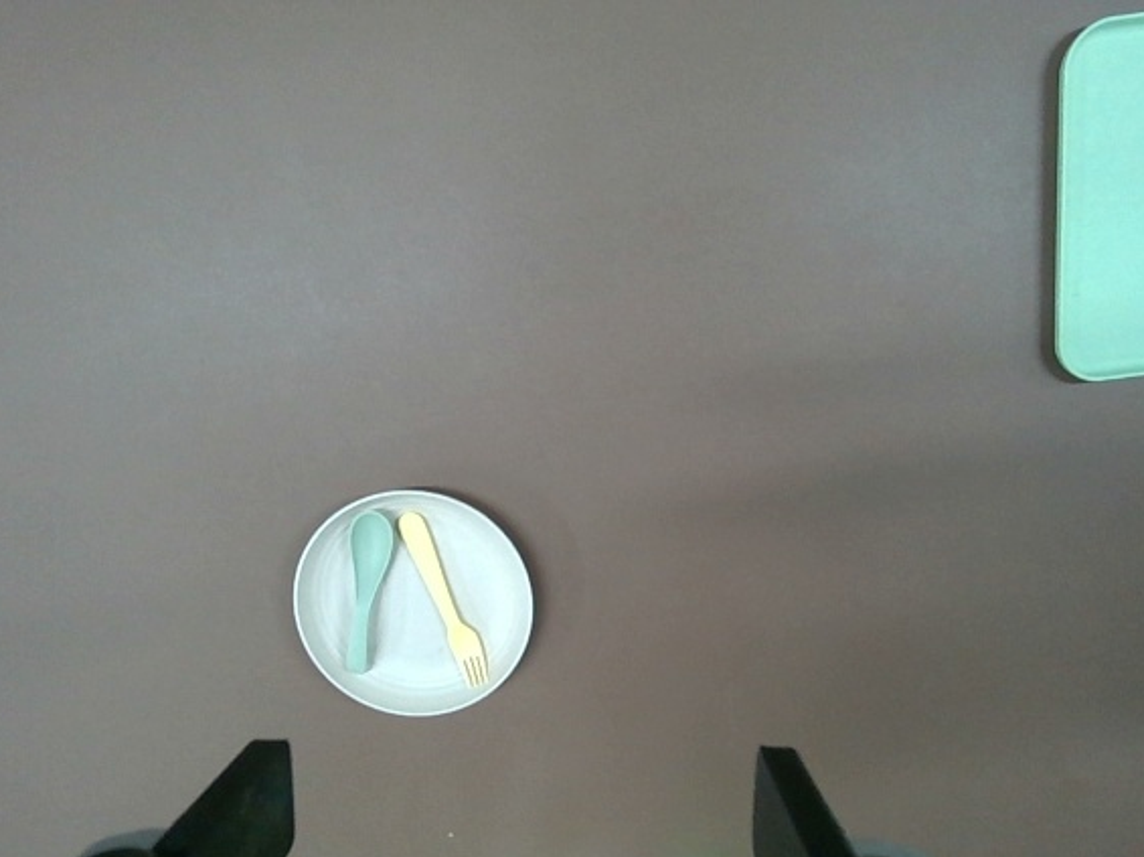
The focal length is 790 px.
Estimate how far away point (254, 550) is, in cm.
66.3
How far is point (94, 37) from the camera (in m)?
0.575
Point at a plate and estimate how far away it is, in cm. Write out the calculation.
Pixel: (414, 679)
Opposite edges: (294, 603), (531, 603)
Apparent size = 531 - 294 = 237 px
Physical size ≈ 19.8 cm
Depth = focal length × physical size / apparent size = 790 × 19.8 / 237 = 66.0 cm
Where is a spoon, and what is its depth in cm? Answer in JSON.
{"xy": [373, 531], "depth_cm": 64.4}
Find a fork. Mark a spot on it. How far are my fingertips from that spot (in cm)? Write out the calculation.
Where the fingertips would meet: at (526, 791), depth ≈ 16.4 cm
Fork: at (462, 639), depth ≈ 67.5 cm
Ahead = object depth - fingertip depth = 67.5 - 16.4 = 51.1 cm
Right of the fingertips ≈ -8.6 cm
Down from the fingertips ≈ 6.2 cm
Distance = √(ahead² + right² + down²) = √(51.1² + (-8.6)² + 6.2²) = 52.2 cm
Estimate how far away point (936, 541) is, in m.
0.667
